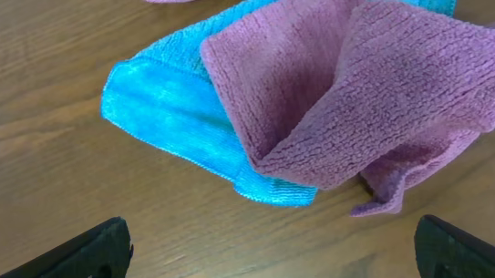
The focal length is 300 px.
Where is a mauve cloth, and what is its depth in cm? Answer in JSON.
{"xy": [365, 93], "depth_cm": 14.6}
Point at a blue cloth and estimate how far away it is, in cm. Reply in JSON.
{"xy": [159, 104], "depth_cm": 24.1}
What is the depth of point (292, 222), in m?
0.216
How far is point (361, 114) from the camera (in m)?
0.147
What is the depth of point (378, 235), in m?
0.207
